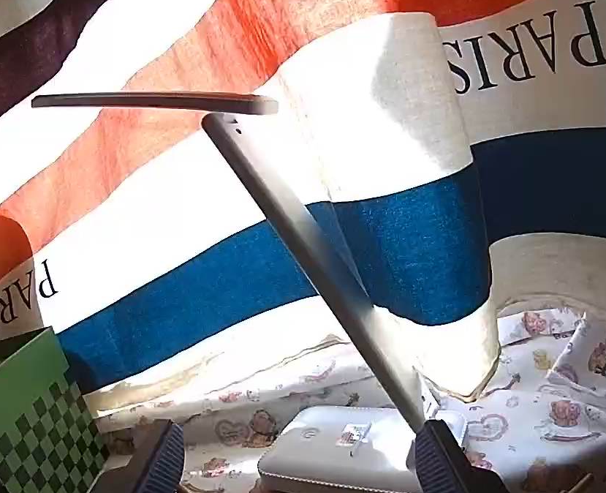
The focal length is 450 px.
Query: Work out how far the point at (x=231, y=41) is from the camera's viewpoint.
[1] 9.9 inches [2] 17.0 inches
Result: [1] 9.9 inches
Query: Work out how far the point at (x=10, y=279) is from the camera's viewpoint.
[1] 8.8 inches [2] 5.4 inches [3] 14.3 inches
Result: [3] 14.3 inches
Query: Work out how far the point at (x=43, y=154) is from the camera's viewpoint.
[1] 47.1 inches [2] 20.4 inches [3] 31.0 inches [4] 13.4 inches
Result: [4] 13.4 inches
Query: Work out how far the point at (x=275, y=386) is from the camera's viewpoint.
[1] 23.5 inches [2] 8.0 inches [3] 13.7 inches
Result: [3] 13.7 inches
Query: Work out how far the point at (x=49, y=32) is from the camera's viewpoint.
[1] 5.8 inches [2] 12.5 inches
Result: [2] 12.5 inches
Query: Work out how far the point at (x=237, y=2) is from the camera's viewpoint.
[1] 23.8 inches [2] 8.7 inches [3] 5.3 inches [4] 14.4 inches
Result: [2] 8.7 inches
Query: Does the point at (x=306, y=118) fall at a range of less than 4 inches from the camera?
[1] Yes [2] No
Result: [2] No
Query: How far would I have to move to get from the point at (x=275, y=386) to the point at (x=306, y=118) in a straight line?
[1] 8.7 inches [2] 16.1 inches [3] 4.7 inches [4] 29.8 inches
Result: [1] 8.7 inches
